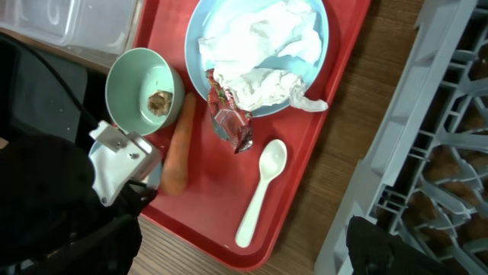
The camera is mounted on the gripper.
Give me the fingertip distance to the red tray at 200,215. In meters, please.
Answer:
0.290
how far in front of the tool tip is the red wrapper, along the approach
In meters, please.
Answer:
0.216
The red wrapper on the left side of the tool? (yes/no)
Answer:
yes
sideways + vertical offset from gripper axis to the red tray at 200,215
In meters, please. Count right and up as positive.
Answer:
(-0.062, -0.186)
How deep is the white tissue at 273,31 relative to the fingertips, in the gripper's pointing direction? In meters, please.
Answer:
0.231
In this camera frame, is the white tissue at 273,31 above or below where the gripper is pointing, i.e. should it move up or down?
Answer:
up
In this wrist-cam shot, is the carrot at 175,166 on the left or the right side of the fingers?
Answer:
left
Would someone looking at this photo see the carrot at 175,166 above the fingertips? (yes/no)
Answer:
yes
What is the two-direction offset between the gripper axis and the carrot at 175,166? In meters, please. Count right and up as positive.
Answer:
(-0.091, -0.107)
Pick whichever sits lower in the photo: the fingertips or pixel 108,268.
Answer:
pixel 108,268
